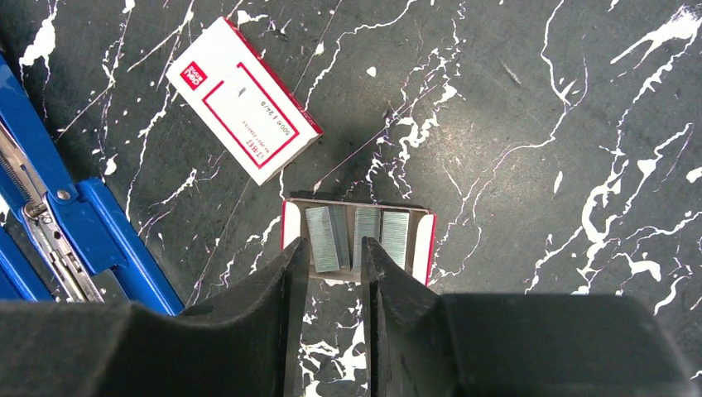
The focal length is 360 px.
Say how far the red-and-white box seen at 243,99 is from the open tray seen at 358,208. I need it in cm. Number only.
7

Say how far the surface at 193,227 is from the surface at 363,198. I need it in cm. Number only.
9

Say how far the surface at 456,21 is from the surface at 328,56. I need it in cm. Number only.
6

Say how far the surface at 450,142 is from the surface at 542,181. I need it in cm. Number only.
5

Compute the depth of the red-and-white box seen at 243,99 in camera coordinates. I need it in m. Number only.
0.17

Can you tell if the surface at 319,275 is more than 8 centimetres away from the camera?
yes

